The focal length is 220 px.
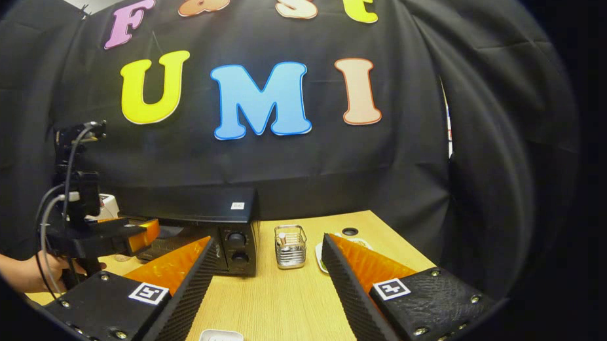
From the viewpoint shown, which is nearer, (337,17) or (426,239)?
(337,17)

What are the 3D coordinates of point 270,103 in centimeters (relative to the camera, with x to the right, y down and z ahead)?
(-11.1, -26.7, 70.3)

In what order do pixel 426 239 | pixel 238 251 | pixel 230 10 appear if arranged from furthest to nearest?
pixel 426 239
pixel 230 10
pixel 238 251

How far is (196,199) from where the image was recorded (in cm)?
49.4

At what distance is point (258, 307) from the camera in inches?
13.64

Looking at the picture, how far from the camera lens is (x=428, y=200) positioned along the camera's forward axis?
2.750 ft

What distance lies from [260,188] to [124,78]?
0.798 metres

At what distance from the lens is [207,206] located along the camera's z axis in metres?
0.458

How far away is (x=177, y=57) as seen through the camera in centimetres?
60.2

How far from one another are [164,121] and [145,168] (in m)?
0.235

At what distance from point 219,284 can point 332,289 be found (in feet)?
0.855

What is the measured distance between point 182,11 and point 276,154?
0.851 metres

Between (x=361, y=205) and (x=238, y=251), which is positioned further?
(x=361, y=205)

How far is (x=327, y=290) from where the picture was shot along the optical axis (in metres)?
0.405

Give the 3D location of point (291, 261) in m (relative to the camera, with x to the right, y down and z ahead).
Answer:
(-0.020, 0.263, 0.493)

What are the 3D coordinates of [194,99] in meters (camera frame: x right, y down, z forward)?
(-0.393, -0.292, 0.654)

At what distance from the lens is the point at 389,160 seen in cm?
81.6

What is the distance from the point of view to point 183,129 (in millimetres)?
670

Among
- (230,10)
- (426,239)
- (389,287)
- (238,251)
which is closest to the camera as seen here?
(389,287)

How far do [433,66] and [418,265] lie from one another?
92.1 centimetres

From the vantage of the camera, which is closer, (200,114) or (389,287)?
(389,287)

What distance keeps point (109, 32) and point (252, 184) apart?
3.692 feet

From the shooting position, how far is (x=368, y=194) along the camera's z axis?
827mm
